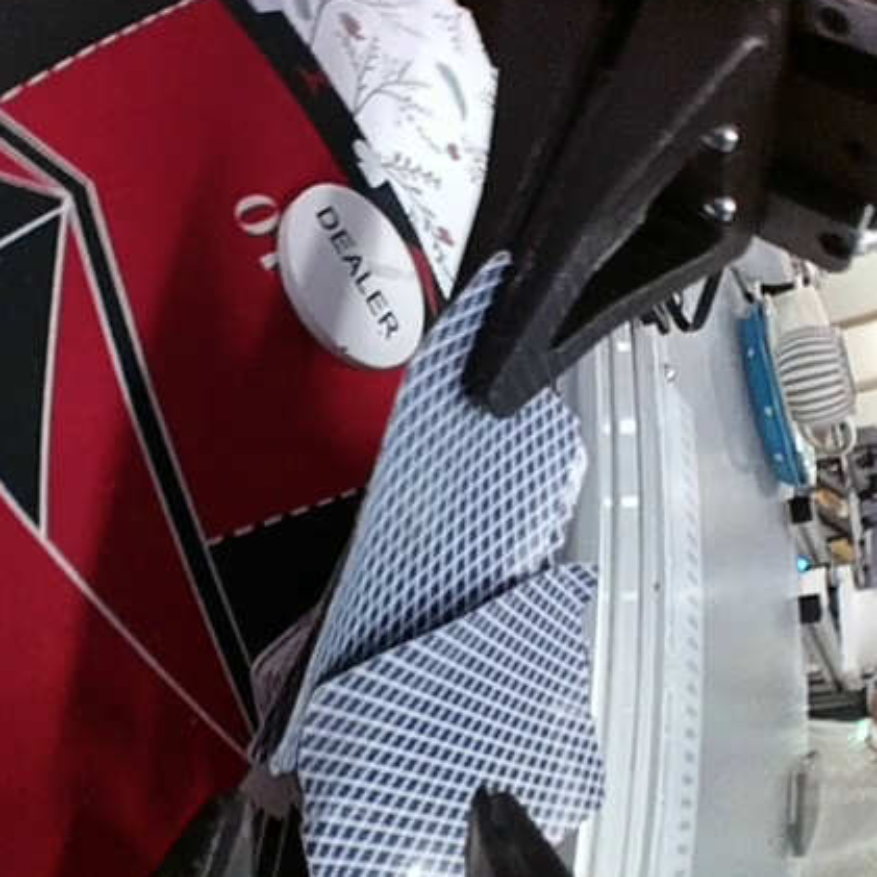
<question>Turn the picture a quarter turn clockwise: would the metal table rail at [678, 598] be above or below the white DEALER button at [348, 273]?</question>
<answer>below</answer>
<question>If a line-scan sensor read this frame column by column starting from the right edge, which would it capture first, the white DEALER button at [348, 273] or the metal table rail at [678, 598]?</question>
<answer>the metal table rail</answer>
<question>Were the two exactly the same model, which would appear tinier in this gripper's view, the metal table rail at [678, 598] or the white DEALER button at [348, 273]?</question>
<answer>the metal table rail</answer>
